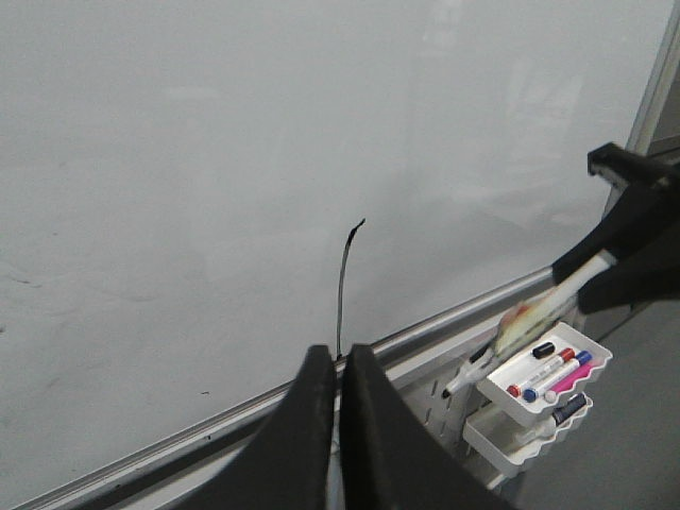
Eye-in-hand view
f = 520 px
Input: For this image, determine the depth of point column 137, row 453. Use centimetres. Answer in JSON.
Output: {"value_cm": 33.9}
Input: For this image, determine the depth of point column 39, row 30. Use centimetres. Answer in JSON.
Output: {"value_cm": 21.9}
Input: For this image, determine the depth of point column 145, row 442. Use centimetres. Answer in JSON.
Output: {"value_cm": 34.0}
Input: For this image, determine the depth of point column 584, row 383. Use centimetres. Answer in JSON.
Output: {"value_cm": 67.4}
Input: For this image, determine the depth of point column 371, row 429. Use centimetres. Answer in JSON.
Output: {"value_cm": 7.9}
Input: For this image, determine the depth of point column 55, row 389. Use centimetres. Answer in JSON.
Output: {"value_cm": 28.5}
